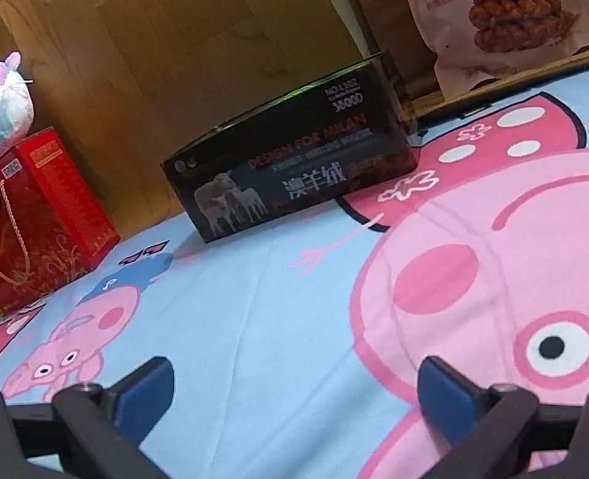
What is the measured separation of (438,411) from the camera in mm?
120

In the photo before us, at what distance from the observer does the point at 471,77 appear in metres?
0.430

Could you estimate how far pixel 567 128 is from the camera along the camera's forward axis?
0.258 meters

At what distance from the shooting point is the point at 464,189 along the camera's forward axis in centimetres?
25.7

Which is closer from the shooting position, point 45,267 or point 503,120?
point 503,120

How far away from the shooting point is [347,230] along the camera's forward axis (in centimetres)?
28.7

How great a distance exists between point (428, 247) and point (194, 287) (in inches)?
6.96

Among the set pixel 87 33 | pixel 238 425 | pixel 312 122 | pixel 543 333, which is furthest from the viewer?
pixel 87 33

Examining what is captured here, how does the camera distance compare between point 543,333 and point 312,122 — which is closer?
point 543,333

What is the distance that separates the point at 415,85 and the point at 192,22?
28.2 centimetres

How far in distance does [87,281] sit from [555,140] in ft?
1.615

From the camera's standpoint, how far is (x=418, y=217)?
25.5cm

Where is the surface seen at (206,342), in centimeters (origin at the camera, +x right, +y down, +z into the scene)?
(-4.9, 5.7, 24.9)

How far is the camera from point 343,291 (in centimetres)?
22.8

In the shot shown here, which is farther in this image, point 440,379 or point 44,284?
point 44,284

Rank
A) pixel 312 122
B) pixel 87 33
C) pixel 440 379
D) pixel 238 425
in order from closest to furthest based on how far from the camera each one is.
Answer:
pixel 440 379 → pixel 238 425 → pixel 312 122 → pixel 87 33

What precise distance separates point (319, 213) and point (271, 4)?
0.304m

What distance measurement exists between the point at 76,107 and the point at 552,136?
22.89 inches

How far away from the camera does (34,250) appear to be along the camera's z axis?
1.798ft

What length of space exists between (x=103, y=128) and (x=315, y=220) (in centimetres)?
40.6

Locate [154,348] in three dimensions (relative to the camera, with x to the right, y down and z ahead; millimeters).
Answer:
(-88, 68, 272)

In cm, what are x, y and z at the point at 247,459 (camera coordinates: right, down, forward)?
(-1.8, 8.3, 15.8)

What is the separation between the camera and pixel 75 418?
0.245 feet
